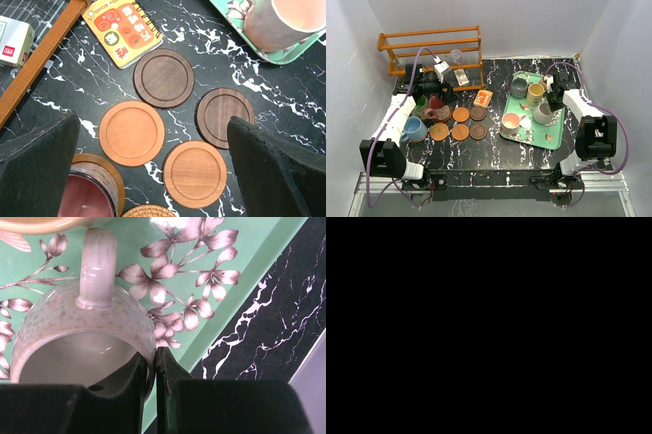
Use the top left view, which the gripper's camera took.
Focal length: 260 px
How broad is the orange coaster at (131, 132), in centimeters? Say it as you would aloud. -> nine centimetres
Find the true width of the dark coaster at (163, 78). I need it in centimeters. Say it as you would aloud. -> nine centimetres
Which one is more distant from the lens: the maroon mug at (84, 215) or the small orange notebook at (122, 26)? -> the small orange notebook
